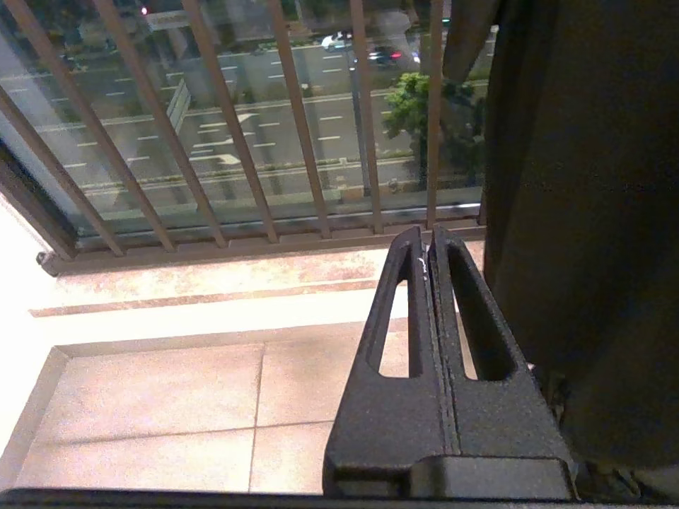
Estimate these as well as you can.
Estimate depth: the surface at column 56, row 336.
135.9 centimeters
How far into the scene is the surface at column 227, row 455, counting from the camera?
119.0 centimeters
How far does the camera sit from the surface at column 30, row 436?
129.7 centimeters
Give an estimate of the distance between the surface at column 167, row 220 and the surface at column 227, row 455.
60.4 centimeters
